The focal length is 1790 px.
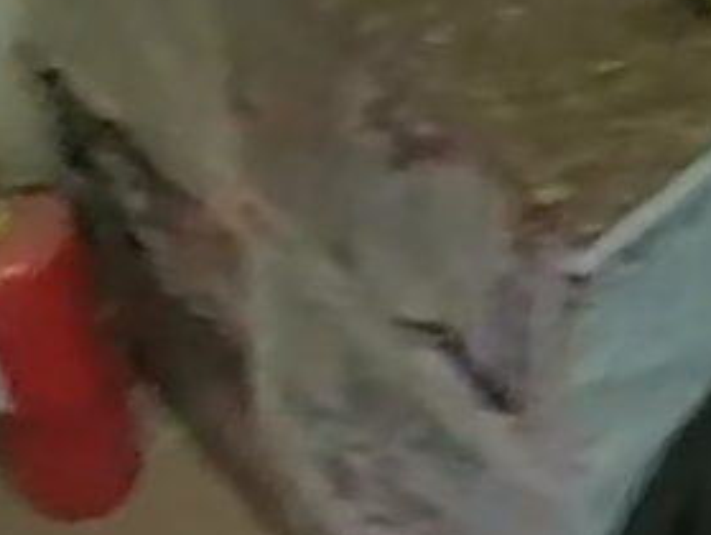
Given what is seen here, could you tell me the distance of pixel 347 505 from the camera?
142.9 cm

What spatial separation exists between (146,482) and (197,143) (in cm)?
53.3

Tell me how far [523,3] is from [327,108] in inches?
6.10

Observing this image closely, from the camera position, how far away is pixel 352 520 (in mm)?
1439

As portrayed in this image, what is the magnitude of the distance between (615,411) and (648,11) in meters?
0.286

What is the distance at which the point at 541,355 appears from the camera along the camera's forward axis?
0.979 meters

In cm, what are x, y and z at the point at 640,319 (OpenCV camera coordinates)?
(15.8, 2.9, 99.2)

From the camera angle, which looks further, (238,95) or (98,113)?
(98,113)

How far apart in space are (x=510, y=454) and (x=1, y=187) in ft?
1.557

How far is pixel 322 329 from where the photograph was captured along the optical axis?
1.252 meters

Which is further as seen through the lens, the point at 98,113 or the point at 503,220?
the point at 98,113

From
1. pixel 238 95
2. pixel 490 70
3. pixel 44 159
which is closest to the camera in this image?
pixel 490 70

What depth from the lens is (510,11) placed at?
2.913 feet

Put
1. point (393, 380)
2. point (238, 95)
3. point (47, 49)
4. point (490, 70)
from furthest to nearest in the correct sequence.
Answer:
point (47, 49) → point (393, 380) → point (238, 95) → point (490, 70)

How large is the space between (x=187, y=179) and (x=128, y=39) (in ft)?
0.456

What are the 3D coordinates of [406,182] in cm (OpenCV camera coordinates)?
(2.9, -4.8, 100.9)

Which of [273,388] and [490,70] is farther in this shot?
[273,388]

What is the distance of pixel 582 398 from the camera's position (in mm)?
1031

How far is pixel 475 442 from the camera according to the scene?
1186 mm

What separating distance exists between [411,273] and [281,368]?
12.12 inches

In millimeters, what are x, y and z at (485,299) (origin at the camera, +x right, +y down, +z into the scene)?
(76, 19, 1053)

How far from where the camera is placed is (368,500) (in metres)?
1.396

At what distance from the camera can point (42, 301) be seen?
1.448 m
